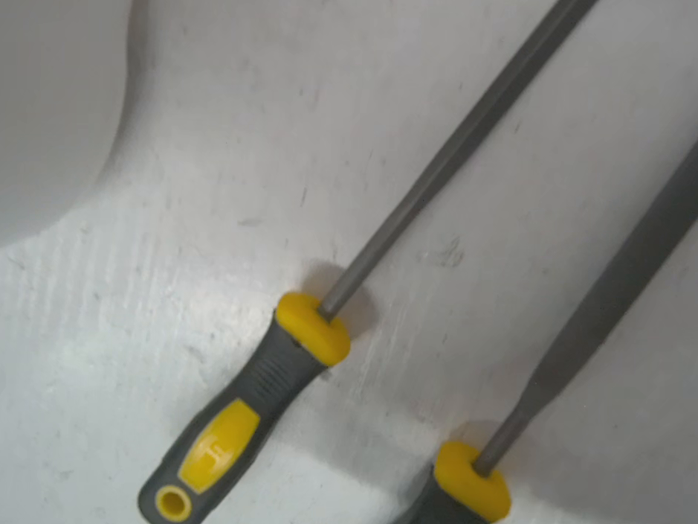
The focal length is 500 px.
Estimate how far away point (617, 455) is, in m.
0.10
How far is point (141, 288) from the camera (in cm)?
11.2
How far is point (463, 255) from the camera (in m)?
0.10
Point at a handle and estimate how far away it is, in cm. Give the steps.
Pixel: (304, 344)
Opposite edges: (147, 519), (322, 317)
Size in the image = √((322 − 147)² + (519 − 317)²) = 267 px
Actual size ≈ 5.6 cm
Depth = focal length × actual size / size in the image = 500 × 5.6 / 267 = 10.5 cm
